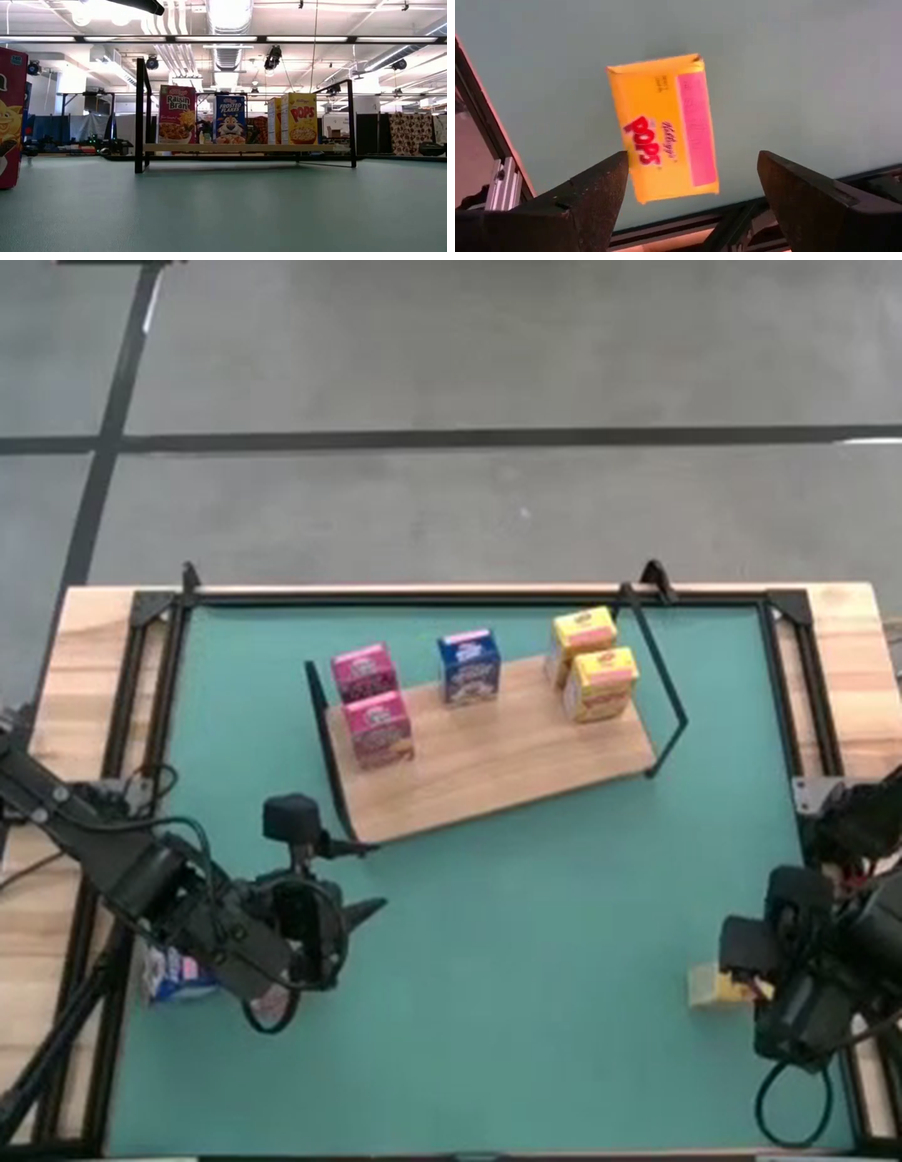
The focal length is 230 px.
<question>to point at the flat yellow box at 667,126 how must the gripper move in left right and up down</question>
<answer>left: 1.6 cm; up: 1.9 cm</answer>
